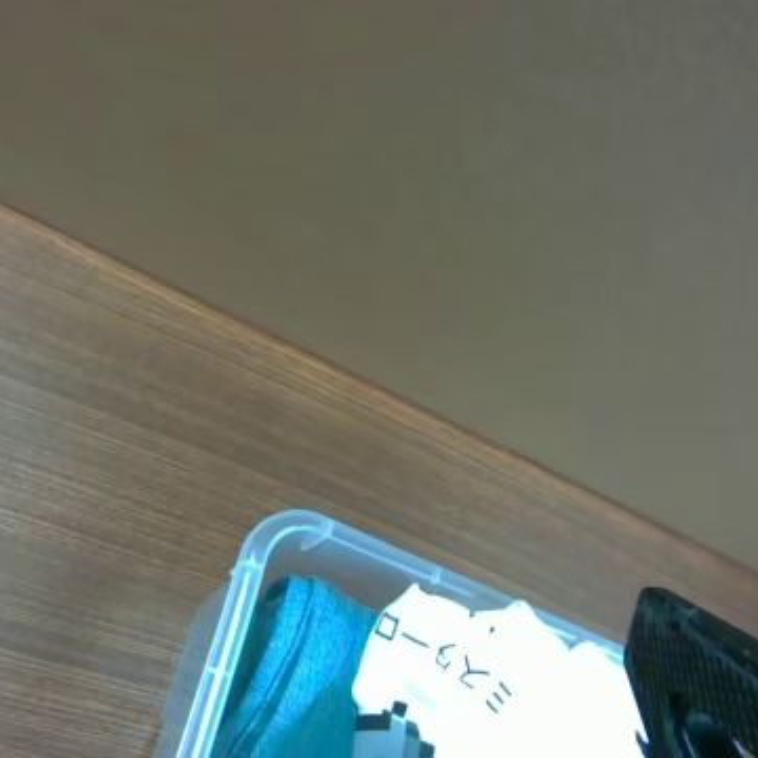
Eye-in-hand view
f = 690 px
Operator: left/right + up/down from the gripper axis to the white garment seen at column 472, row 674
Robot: right 72mm / down 167mm
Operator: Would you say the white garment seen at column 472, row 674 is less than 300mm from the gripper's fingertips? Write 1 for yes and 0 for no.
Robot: 1
